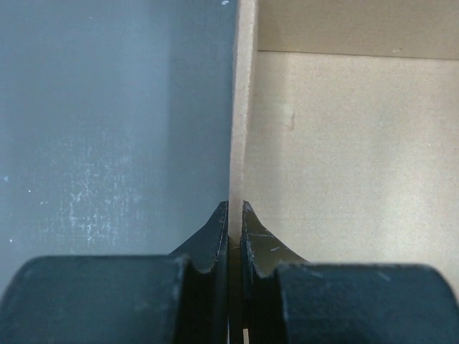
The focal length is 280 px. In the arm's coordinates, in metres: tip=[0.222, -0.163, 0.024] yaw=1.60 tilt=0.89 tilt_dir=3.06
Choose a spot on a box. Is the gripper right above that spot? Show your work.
Box: at (345, 153)
Going straight down, the gripper lands at: (232, 206)
Error right in the image: about 0.067 m
Error up in the image: about 0.030 m
Image right, in the arm's axes = (cos(yaw), sin(yaw)) = (cos(1.60), sin(1.60)) = (-0.029, 1.000)
Image up, in the arm's axes = (-sin(yaw), cos(yaw)) = (-1.000, -0.029)
Move = error right * image right + error up * image up = 0.067 * (-0.029, 1.000) + 0.030 * (-1.000, -0.029) = (-0.032, 0.066) m
Goal = tip + move = (0.222, -0.163) + (-0.032, 0.066) = (0.190, -0.097) m
Length of the move = sqrt((-0.032)^2 + 0.066^2) = 0.073 m
Lined up (within 0.02 m)? 0.073 >= 0.02, so no
